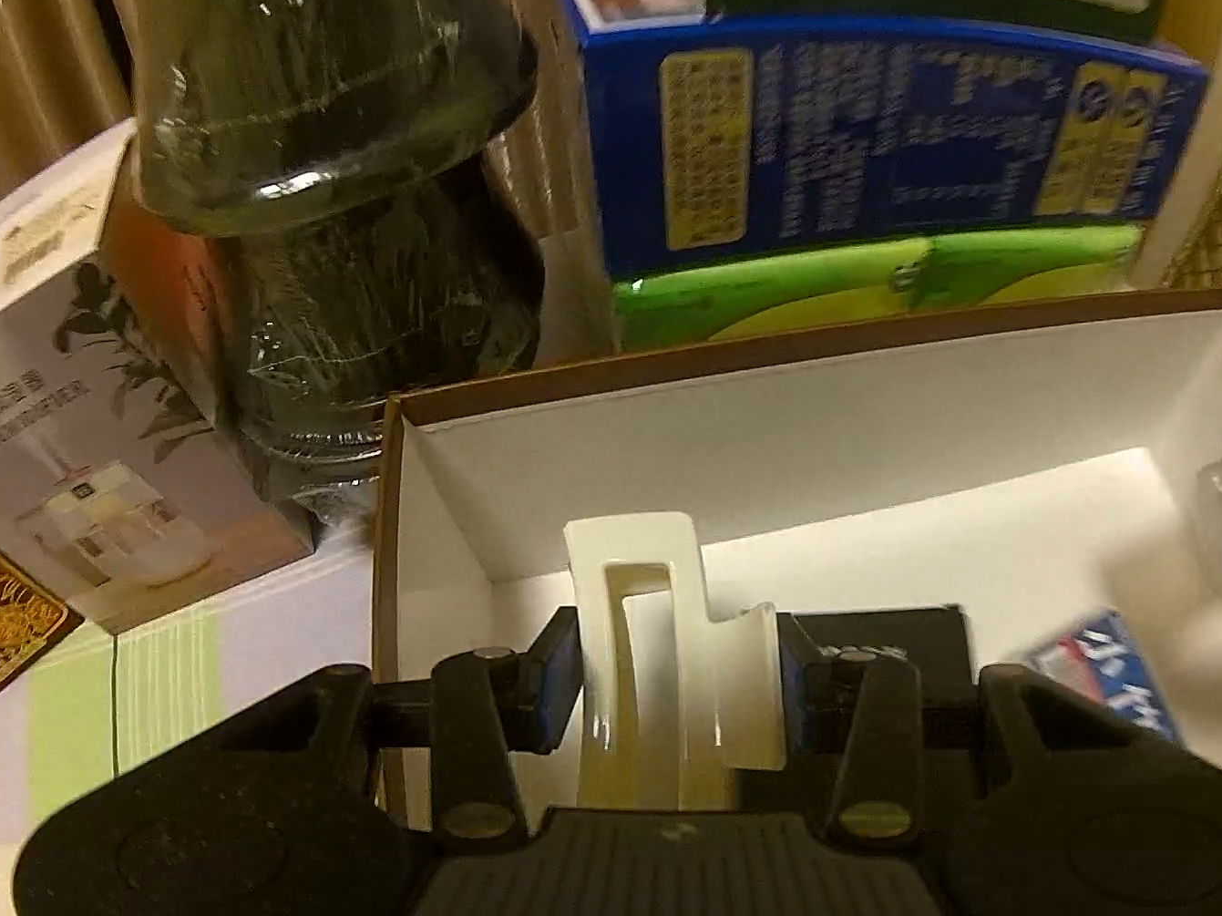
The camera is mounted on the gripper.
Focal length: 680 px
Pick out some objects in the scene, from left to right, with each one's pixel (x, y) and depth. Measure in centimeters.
- plastic-wrapped black object: [436, 281], 19.6 cm
- blue and white packet: [1100, 659], 21.1 cm

